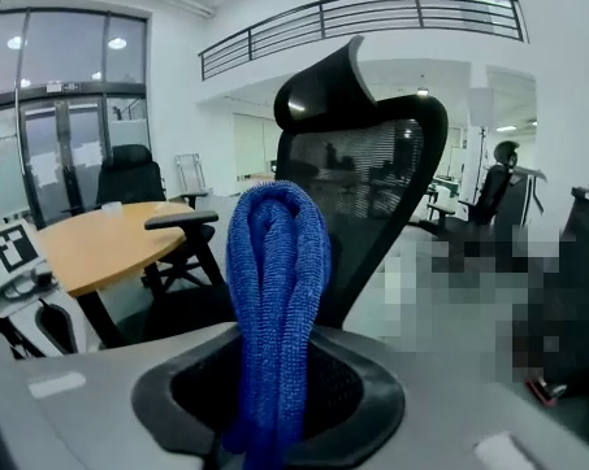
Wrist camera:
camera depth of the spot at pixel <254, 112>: 5.41 metres
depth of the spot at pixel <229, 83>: 3.35 metres
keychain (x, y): can't see any keychain
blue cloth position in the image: <277, 316>
